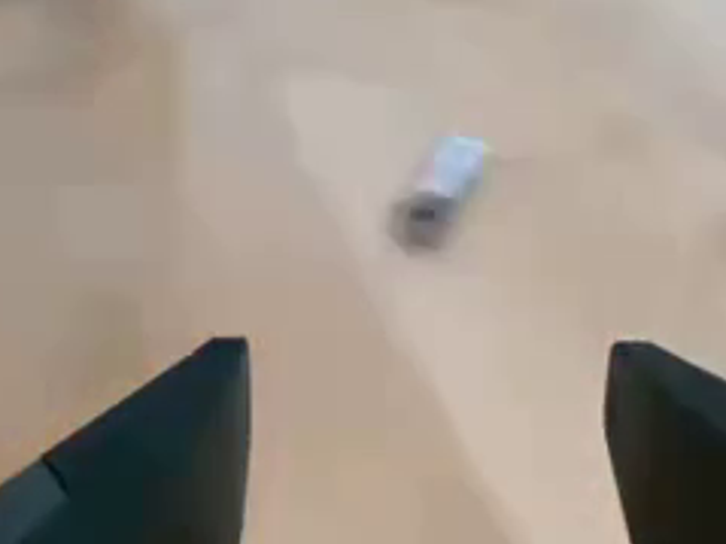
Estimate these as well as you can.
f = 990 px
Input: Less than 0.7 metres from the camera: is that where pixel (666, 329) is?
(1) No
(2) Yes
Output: (2) Yes
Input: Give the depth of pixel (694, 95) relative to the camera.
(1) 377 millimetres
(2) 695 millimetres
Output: (1) 377 millimetres
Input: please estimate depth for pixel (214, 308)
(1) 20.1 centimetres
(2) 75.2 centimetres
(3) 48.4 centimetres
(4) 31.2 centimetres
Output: (4) 31.2 centimetres
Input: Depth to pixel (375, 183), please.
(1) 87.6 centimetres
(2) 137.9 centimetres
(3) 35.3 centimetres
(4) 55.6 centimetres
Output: (3) 35.3 centimetres
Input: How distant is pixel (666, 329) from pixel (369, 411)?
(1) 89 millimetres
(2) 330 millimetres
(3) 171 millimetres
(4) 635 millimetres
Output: (1) 89 millimetres
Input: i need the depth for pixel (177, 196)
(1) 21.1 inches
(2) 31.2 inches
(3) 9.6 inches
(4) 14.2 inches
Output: (4) 14.2 inches
